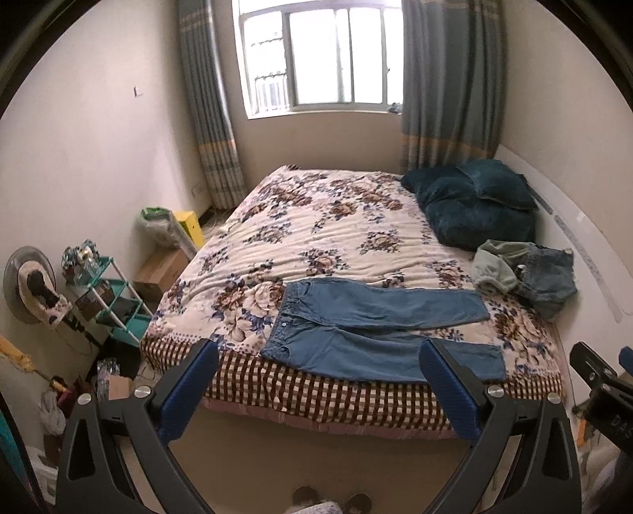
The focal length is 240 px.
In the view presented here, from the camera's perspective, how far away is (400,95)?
5.224ft

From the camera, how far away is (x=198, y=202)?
7.316 feet

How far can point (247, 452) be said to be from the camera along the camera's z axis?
0.851 meters

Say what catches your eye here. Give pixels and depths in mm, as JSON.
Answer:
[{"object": "teal shelf rack", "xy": [110, 300], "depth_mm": 983}, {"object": "floral bed", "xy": [316, 237], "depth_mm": 1204}]

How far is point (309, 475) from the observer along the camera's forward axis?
77.8 cm

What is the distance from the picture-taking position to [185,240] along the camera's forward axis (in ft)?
5.659

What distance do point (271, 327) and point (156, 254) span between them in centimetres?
142.8

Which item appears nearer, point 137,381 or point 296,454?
point 296,454

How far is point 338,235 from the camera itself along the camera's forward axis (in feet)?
3.965

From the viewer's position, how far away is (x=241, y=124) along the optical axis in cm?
191.8

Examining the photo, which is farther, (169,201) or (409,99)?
(169,201)

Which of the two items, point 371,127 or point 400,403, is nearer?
point 400,403

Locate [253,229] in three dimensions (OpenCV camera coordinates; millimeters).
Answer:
(-360, -208, 1293)

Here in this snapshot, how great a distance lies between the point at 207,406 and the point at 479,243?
138.4cm

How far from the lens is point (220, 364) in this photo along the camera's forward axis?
28.48 inches

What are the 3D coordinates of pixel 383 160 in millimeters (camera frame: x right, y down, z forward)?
(566, -930, 1912)

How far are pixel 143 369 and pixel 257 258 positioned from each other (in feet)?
3.423

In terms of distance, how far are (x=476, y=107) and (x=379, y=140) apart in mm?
908
